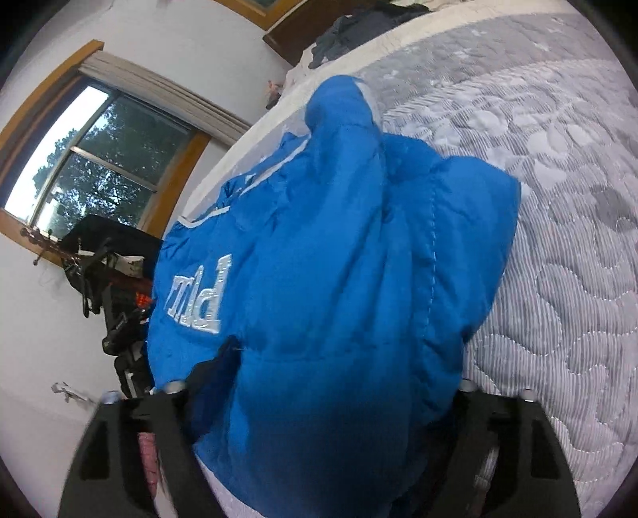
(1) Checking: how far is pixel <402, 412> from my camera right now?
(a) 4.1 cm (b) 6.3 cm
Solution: (b) 6.3 cm
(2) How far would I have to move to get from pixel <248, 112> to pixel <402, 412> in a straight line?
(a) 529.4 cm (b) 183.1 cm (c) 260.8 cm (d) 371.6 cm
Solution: (c) 260.8 cm
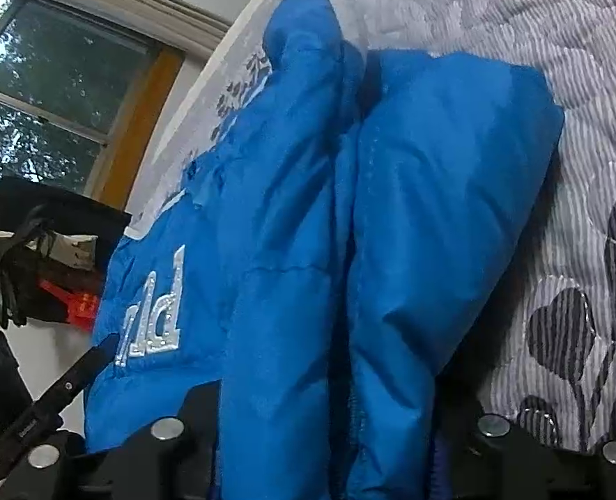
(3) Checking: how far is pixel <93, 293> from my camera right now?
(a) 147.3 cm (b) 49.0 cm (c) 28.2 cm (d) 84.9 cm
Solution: (a) 147.3 cm
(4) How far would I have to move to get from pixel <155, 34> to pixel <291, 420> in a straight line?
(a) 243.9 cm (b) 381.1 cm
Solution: (a) 243.9 cm
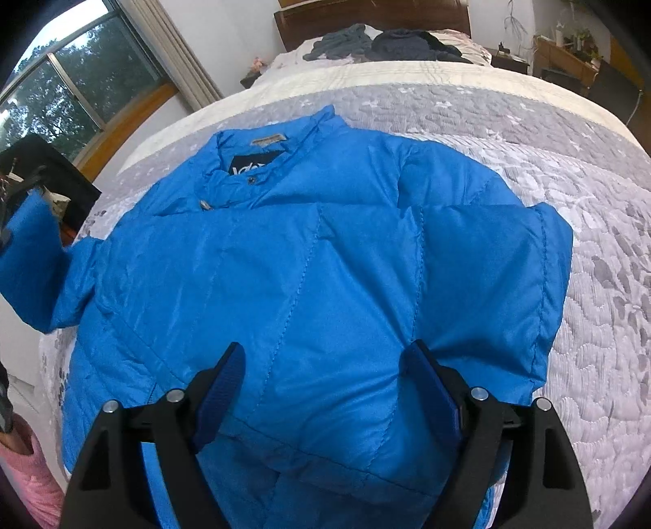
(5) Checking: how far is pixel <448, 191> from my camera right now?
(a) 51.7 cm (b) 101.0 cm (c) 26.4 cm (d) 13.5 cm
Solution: (d) 13.5 cm
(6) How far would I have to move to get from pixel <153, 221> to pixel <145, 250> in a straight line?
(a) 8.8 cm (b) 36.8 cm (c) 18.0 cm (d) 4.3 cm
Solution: (d) 4.3 cm
